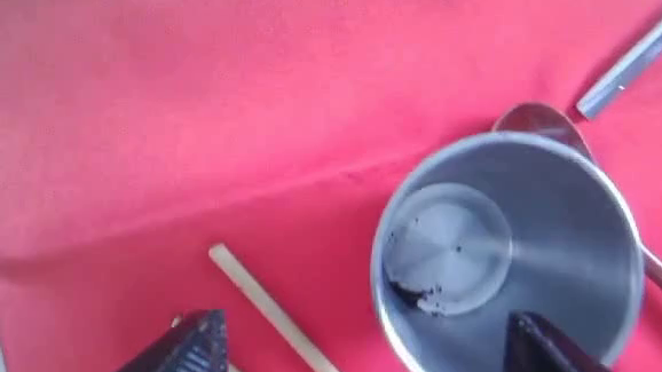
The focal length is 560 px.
Operator: From the camera's view, does the cup add to the count of things on the gripper's right side?
A. no
B. yes
Robot: B
Operator: Is nudging the cup to the right in the camera frame the way to close the gap between it and the gripper?
A. yes
B. no
Robot: B
Operator: When adding a border on one side to centre the cloth at (197, 100), which side gets the border, right or left?
A. left
B. right
Robot: A
